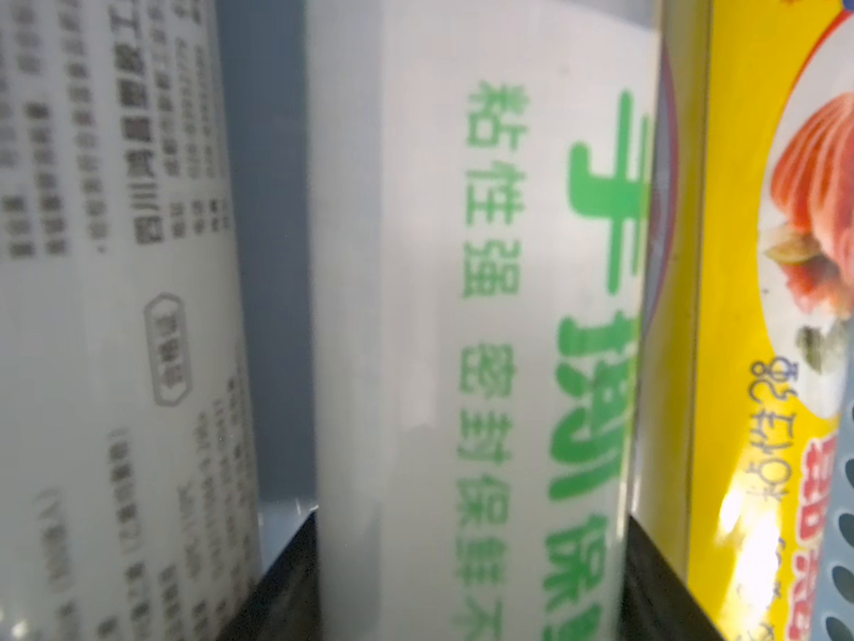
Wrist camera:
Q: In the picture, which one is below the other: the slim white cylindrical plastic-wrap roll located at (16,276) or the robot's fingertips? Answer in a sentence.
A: In the picture, the robot's fingertips are below the slim white cylindrical plastic-wrap roll located at (16,276).
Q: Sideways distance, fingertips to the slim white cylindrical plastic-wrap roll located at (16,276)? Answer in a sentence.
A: I need to move sideways to line up with the slim white cylindrical plastic-wrap roll located at (16,276), and the move is 4.9 centimetres left.
